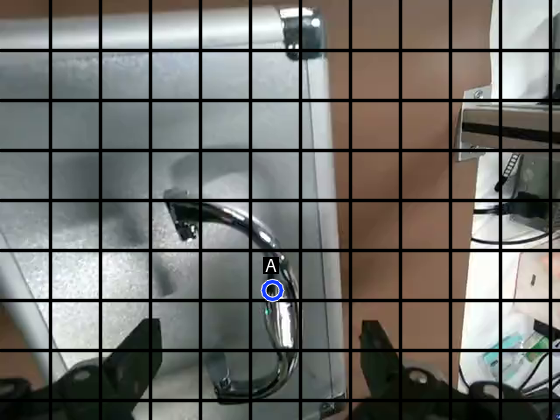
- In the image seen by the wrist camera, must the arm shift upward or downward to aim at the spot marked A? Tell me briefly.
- Move the hand up.
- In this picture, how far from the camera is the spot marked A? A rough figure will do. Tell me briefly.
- About 0.16 m.
